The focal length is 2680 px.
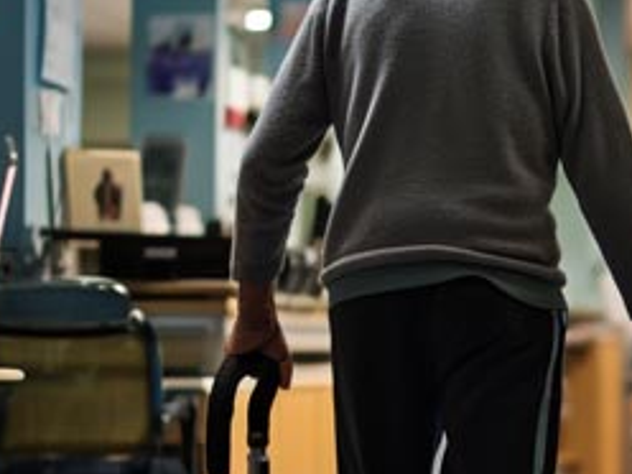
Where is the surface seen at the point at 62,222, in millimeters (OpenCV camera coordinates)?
(-695, -37, 7493)

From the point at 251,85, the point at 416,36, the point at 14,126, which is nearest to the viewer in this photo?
the point at 416,36

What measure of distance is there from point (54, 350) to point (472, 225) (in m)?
2.62

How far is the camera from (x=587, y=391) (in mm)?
13072

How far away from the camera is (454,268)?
387cm

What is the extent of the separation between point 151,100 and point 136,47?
18 cm

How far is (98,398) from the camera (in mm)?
6298

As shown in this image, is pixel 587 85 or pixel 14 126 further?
pixel 14 126

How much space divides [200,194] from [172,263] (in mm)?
1330

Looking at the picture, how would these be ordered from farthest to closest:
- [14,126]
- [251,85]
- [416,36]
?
[251,85] → [14,126] → [416,36]

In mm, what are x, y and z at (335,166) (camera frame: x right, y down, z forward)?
(78, -281, 10812)

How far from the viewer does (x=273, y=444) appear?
7721 mm

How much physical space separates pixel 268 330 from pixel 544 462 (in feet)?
1.72

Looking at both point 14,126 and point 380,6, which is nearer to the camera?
point 380,6

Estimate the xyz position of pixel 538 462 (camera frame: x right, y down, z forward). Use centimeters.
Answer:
(32, 33, 389)

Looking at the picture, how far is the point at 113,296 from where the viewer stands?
6301 millimetres

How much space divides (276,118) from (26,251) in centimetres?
319

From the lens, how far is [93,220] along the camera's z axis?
298 inches

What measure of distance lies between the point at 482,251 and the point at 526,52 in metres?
0.31

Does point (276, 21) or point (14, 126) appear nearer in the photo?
point (14, 126)

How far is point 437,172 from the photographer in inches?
153

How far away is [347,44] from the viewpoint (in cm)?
403

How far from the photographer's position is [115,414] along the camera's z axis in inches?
248
